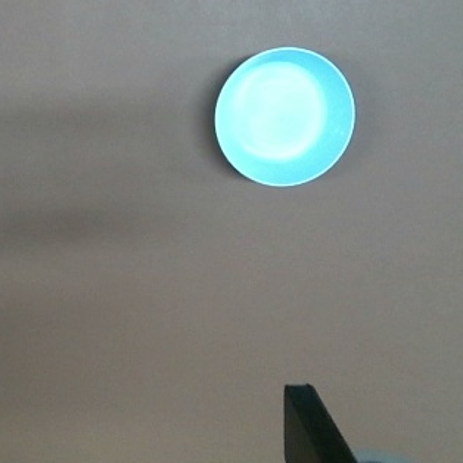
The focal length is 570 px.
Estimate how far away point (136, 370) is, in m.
0.601
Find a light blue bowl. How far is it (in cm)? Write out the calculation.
Pixel: (285, 118)
Endpoints: (214, 117), (354, 117)
Apparent size = 354 − 214 = 140 px
True size ≈ 12.3 cm
Distance from the camera = focal length × true size / apparent size = 570 × 12.3 / 140 = 50.1 cm
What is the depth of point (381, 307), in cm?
57.4
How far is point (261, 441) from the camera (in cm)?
61.7
